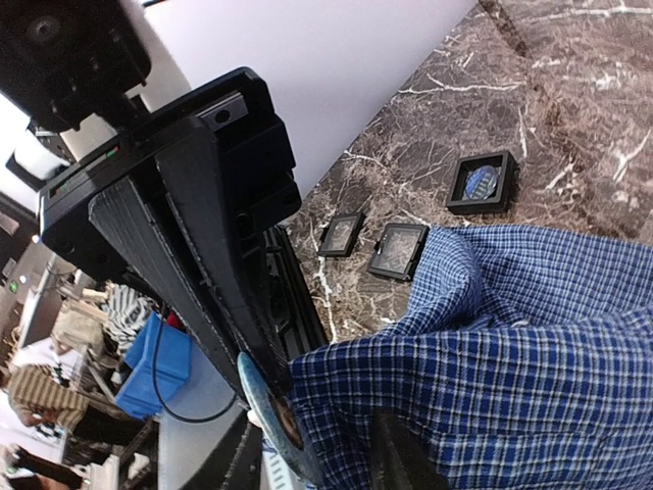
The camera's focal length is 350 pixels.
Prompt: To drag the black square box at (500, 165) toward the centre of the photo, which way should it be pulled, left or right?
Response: Left.

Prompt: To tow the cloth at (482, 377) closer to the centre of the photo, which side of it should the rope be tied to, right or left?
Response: Left.

